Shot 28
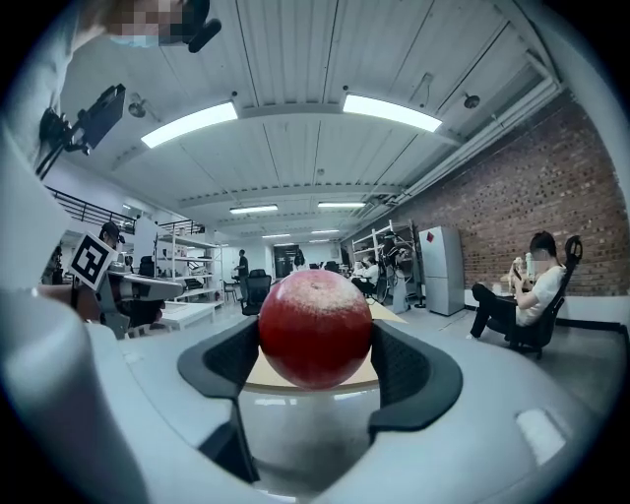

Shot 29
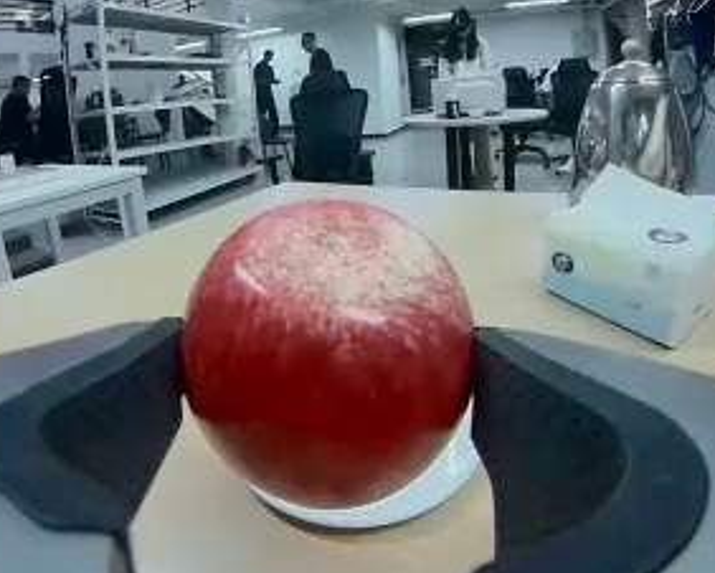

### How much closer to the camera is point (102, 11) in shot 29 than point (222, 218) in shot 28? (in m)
2.38m

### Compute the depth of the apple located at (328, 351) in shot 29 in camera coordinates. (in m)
Approximately 0.08m

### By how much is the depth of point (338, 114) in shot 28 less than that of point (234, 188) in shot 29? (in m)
2.71m

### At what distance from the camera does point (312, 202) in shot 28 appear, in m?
Approximately 3.98m

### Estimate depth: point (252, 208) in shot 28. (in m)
Approximately 3.18m

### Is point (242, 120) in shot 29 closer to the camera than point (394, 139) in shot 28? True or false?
False

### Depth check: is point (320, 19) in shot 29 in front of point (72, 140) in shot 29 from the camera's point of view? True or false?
False

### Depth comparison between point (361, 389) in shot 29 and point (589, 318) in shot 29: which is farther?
Point (589, 318) in shot 29

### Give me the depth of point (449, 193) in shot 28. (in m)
Approximately 2.13m

